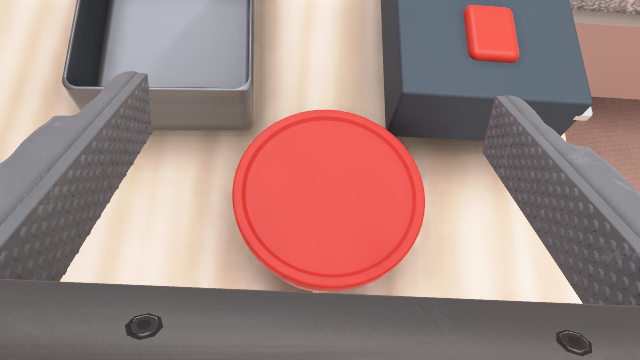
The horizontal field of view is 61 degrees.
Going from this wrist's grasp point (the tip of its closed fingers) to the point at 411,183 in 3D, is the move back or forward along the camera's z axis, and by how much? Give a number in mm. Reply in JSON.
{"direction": "forward", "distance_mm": 92}

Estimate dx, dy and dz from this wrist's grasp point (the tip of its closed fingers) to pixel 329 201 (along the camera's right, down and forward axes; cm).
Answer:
(0.4, 3.7, 8.4)

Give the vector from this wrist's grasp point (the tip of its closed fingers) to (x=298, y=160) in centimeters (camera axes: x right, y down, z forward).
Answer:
(-1.3, 1.4, 9.3)

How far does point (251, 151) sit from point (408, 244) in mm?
98

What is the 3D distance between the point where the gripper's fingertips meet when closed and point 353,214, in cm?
9.4

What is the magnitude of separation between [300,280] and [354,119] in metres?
0.099

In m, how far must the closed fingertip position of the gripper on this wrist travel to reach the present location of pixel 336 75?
0.191

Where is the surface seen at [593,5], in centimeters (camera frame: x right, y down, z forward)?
(49.0, -31.2, 96.9)

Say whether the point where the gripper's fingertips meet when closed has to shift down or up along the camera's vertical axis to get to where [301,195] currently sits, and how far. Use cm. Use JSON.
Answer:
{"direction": "down", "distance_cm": 3.4}

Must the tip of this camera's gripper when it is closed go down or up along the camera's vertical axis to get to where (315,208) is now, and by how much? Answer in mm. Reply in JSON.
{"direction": "down", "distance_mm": 40}

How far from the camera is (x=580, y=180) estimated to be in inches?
5.73

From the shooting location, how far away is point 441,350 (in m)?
0.072

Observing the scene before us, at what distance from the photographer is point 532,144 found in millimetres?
171

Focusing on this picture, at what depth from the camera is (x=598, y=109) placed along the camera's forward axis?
135.8 cm

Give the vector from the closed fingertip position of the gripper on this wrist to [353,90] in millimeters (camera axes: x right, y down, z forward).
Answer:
(23, -39, 180)

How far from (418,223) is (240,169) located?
10.0cm

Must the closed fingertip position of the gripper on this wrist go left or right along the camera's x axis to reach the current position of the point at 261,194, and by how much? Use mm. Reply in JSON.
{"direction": "left", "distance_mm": 32}

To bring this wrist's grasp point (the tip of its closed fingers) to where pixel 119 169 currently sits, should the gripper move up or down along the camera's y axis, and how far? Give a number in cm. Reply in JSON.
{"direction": "down", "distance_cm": 2.2}

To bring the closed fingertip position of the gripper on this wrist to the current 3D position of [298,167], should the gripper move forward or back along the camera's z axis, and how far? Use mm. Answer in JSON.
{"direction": "forward", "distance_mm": 91}

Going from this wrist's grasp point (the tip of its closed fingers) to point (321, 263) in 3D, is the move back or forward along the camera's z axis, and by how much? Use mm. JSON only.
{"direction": "forward", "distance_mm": 69}
